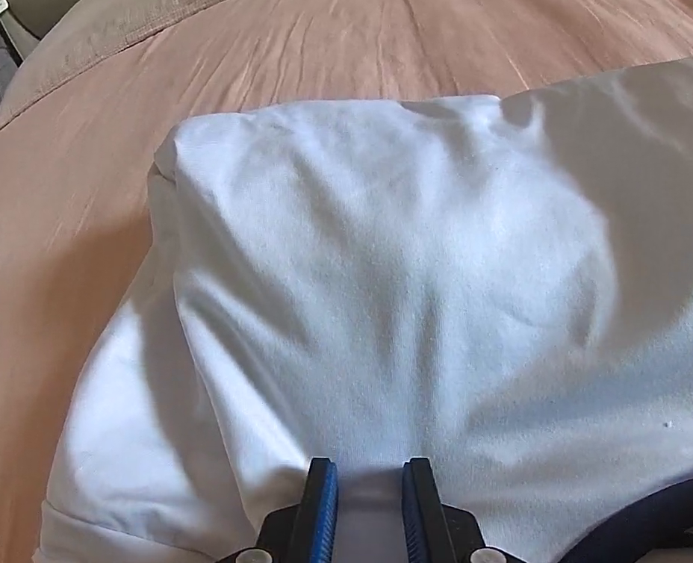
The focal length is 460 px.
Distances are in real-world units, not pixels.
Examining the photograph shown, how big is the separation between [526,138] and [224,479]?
0.520 ft

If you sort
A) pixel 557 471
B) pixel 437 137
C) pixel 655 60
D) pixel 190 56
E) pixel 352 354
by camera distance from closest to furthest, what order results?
pixel 557 471, pixel 352 354, pixel 437 137, pixel 655 60, pixel 190 56

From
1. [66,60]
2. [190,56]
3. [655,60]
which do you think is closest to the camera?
[655,60]

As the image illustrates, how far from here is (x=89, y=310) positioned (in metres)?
0.220

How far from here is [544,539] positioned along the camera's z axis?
0.093 m

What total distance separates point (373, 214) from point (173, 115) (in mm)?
260

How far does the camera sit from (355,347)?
0.125 m

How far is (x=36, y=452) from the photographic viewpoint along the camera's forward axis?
176 millimetres

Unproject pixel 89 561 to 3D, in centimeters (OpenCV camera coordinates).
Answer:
(-8.2, 8.3, 10.7)

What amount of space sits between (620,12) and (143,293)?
36.4 centimetres

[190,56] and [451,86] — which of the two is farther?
[190,56]

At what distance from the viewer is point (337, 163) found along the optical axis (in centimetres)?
15.8

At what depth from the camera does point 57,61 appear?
1.958ft

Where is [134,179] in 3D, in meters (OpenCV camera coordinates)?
(-0.143, -0.073, 0.285)

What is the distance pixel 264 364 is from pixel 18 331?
0.219m

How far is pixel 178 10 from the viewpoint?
549 millimetres

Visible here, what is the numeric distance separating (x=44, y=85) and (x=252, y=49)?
50.7cm

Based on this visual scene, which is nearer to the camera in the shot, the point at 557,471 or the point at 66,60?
the point at 557,471

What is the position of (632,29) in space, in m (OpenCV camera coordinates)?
(0.192, -0.186, 0.241)

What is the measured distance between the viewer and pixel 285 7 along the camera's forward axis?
0.411 meters

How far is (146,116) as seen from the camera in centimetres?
34.7

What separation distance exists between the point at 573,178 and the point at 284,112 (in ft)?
0.381

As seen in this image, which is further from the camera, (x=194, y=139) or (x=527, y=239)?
(x=194, y=139)
